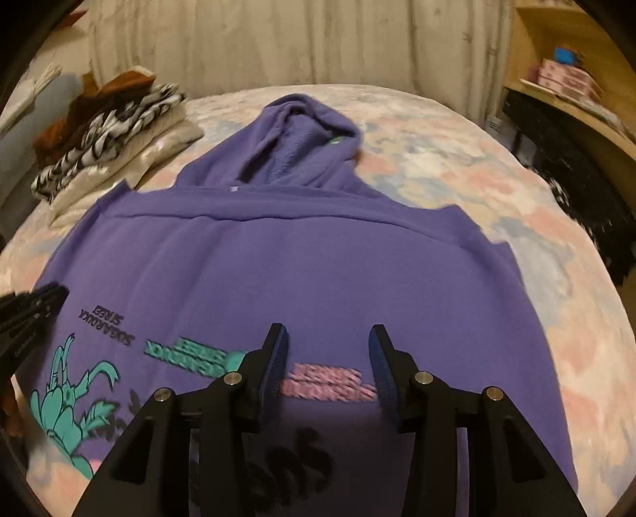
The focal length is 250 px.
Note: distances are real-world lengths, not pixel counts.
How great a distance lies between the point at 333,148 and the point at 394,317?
245 millimetres

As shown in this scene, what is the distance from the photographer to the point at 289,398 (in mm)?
103

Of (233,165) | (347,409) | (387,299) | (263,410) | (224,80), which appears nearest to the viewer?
(263,410)

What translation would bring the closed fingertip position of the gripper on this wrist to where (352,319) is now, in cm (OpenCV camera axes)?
(1.6, -0.8, 0.3)

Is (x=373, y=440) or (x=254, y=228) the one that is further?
(x=254, y=228)

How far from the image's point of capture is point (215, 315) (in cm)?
13.4

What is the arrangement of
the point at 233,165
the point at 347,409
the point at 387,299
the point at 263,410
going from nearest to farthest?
1. the point at 263,410
2. the point at 347,409
3. the point at 387,299
4. the point at 233,165

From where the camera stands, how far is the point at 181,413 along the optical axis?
0.201ft

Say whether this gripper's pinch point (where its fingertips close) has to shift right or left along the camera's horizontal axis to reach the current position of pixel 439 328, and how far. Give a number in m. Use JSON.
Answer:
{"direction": "right", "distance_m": 0.069}

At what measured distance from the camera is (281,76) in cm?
99.2

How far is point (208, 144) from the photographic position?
14.71 inches

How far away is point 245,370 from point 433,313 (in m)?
0.11

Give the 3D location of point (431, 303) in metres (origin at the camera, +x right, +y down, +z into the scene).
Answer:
(0.068, 0.021, 0.137)

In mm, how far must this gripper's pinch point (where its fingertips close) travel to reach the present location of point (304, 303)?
22

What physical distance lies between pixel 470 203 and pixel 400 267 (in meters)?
0.20

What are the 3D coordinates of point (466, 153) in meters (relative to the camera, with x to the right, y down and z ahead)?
(0.287, -0.226, 0.375)

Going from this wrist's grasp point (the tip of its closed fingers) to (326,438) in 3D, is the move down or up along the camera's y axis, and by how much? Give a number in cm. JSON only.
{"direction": "down", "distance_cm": 4.2}

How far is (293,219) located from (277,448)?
0.15 metres

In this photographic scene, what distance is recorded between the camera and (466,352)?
12.0 centimetres

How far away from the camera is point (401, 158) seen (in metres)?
0.33

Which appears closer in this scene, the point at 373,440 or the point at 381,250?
the point at 373,440

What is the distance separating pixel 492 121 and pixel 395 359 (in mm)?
1390

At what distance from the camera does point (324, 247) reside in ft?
0.53

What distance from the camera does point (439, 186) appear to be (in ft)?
0.92

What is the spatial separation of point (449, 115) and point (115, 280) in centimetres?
87.5

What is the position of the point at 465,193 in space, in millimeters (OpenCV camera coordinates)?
(196, -101, 275)
